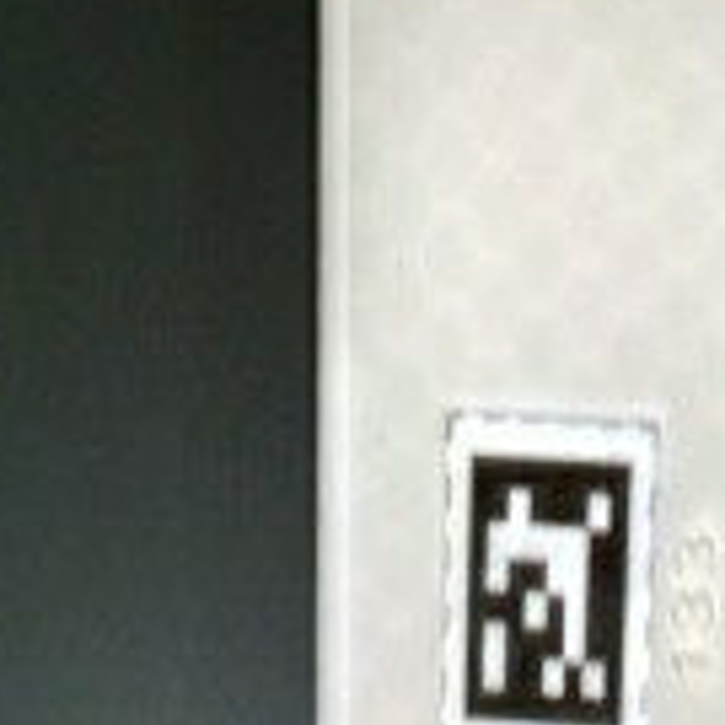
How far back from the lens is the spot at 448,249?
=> 104 mm.
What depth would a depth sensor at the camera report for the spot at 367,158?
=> 104 mm.
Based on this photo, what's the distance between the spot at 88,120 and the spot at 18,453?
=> 33 mm.
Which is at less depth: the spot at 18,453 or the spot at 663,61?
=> The spot at 663,61.
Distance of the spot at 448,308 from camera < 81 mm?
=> No.
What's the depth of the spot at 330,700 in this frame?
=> 109 mm.
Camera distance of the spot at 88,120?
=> 137 mm.
